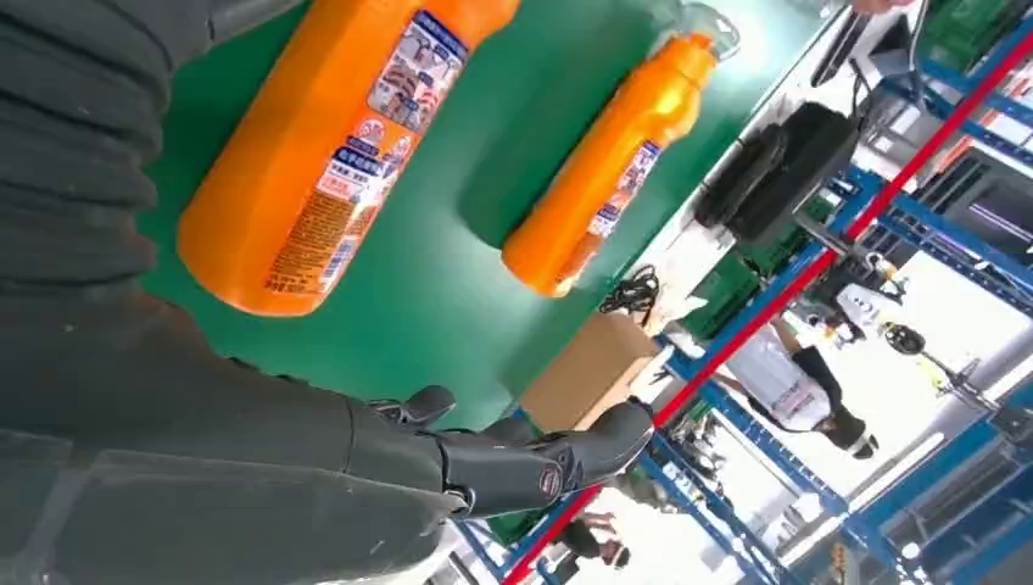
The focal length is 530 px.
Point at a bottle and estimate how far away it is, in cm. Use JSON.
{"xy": [651, 112], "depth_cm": 45.1}
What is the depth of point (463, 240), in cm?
49.0
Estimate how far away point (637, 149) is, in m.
0.47
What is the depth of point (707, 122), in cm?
67.5
